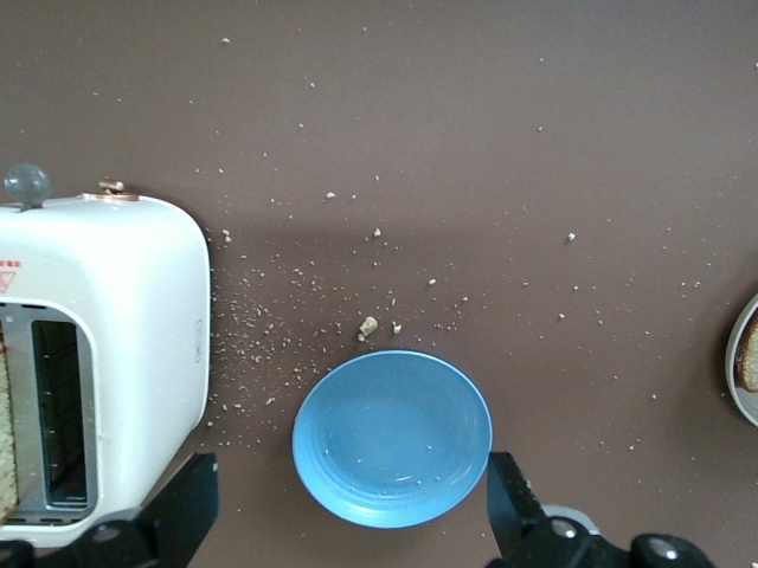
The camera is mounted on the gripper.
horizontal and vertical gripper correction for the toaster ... Left: 14.8 cm and up: 6.3 cm
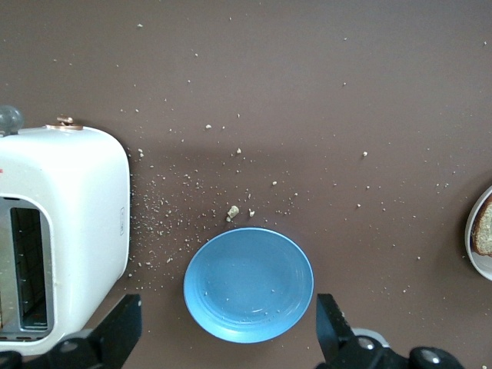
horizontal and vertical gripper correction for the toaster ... Left: 15.4 cm and up: 6.7 cm
